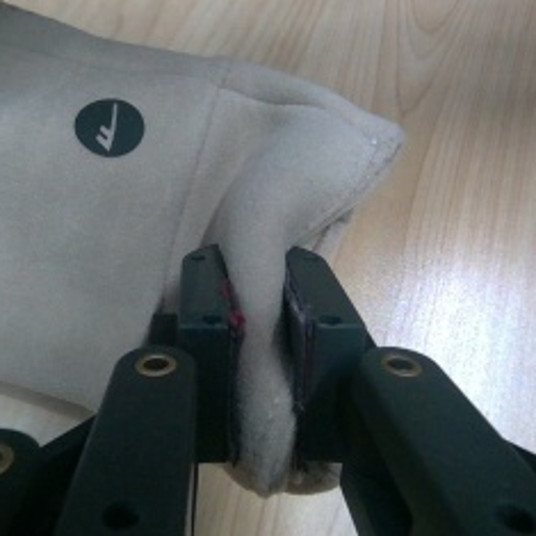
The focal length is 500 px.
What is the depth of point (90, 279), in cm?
15.3
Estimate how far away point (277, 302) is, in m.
0.093
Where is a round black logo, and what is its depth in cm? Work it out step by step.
Position in the image: (110, 128)
Edge pixels: (76, 127), (144, 127)
Size in pixels = 144 - 76 = 68 px
Actual size ≈ 2.4 cm
Depth = focal length · actual size / size in pixels = 500 · 2.4 / 68 = 17.6 cm
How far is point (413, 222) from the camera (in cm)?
17.1
